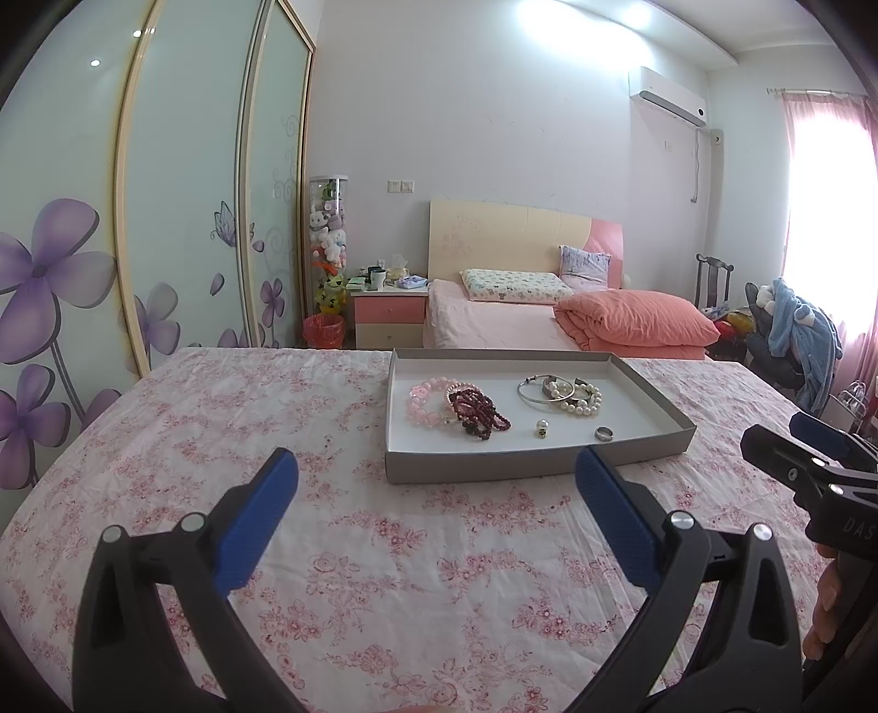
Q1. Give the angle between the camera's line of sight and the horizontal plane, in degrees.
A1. Approximately 24 deg.

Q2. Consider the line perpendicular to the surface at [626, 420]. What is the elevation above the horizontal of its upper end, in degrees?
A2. Approximately 89 deg.

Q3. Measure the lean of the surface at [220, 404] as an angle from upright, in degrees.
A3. Approximately 90 deg.

